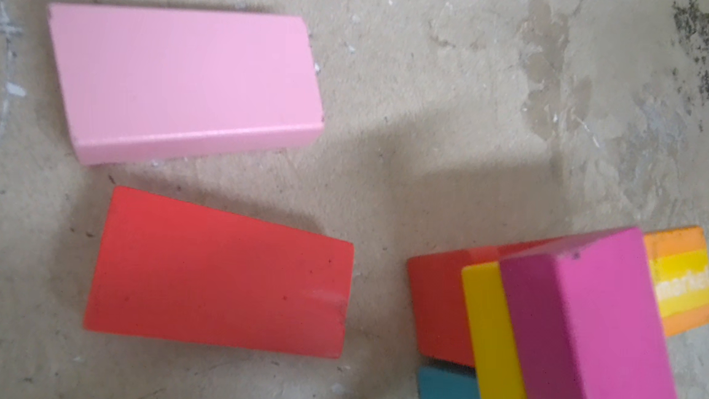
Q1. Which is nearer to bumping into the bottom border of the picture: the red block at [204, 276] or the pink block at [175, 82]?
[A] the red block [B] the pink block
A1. [A]

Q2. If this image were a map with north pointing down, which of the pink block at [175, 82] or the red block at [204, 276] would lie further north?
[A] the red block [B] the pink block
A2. [A]

